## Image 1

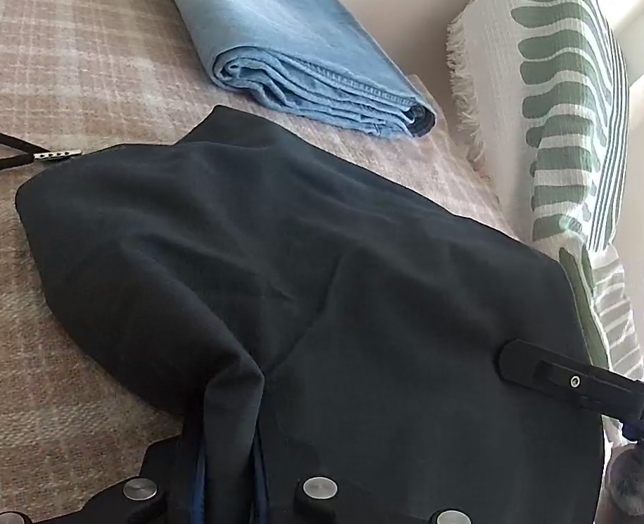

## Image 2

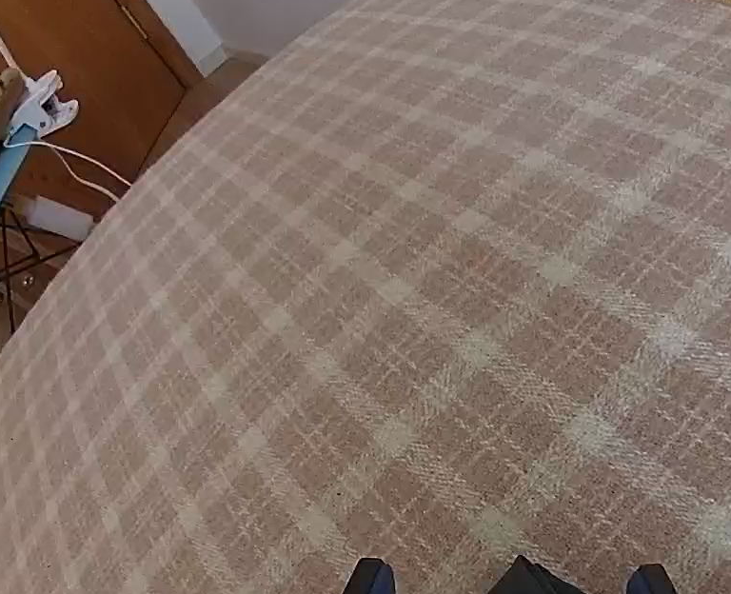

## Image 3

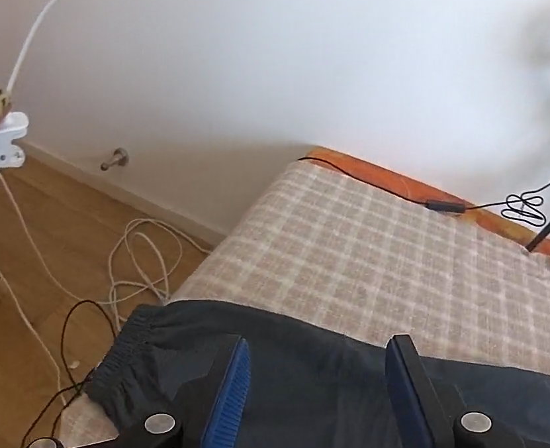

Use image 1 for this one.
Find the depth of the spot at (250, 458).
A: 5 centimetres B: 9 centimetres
B: 9 centimetres

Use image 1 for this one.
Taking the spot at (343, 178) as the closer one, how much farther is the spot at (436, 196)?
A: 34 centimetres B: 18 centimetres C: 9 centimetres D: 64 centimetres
B: 18 centimetres

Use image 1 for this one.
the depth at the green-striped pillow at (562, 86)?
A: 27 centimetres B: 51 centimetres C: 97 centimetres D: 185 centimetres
B: 51 centimetres

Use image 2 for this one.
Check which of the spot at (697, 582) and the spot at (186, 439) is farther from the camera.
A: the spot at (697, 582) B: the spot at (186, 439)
B: the spot at (186, 439)

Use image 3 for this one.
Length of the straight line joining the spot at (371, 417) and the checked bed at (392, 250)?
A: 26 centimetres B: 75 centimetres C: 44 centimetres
A: 26 centimetres

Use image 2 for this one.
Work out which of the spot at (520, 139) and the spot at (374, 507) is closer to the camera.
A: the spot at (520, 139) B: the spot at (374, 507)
B: the spot at (374, 507)

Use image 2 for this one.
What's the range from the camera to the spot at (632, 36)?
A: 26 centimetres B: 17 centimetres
A: 26 centimetres

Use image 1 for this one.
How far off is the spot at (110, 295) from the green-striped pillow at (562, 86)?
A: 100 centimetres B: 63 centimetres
B: 63 centimetres

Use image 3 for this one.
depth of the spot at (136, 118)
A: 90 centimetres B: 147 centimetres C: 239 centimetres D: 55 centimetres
A: 90 centimetres

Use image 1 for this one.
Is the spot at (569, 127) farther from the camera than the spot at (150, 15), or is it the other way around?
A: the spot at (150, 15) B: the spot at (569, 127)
B: the spot at (569, 127)

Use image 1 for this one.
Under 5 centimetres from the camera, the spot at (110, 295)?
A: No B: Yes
A: No

